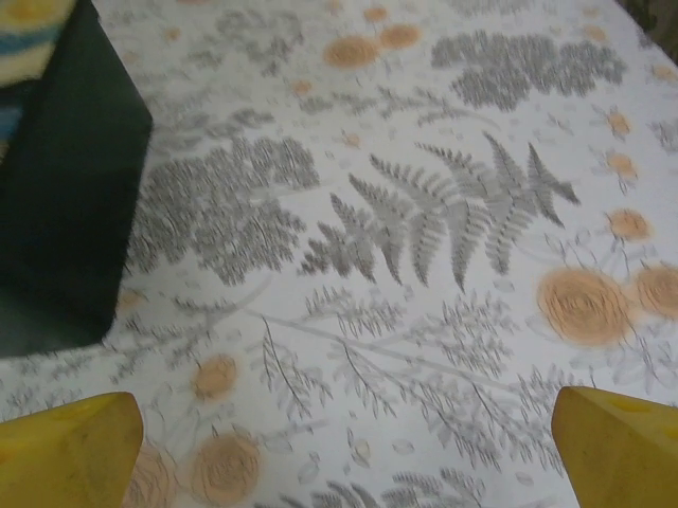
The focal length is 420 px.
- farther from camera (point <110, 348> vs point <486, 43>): point <486, 43>
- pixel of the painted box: <58, 180>
